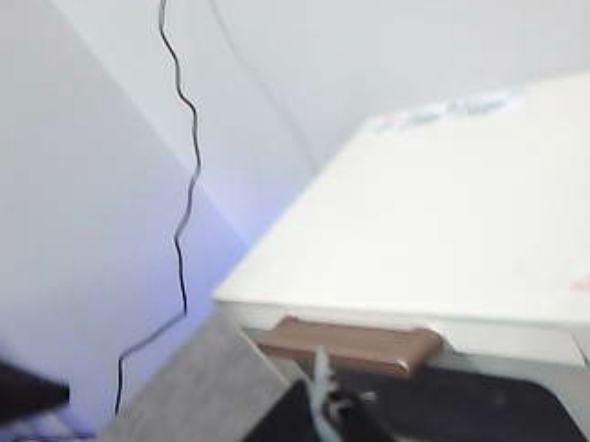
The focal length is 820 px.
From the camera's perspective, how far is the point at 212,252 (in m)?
1.241

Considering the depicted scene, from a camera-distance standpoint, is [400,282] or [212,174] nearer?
[400,282]

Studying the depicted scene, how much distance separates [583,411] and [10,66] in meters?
0.925

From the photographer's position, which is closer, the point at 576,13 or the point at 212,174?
the point at 576,13

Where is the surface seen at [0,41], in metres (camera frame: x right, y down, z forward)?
(-0.380, -0.233, 1.088)

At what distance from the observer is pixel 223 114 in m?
1.009

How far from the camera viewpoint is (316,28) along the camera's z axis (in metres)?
0.813

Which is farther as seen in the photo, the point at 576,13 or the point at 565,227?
the point at 576,13

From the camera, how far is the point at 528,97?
0.537 meters

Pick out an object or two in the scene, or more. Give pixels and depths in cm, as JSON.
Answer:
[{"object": "oven", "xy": [583, 300], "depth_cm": 33.3}]

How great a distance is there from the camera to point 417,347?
40.1 centimetres

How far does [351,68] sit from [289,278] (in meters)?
0.343

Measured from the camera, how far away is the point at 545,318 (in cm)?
34.1

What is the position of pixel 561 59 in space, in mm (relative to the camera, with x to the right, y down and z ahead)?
(200, -122, 617)

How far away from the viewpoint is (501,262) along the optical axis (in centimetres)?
39.0

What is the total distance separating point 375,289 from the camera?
445 millimetres

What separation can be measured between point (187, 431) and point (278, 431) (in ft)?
2.617

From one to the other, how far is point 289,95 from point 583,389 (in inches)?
23.58
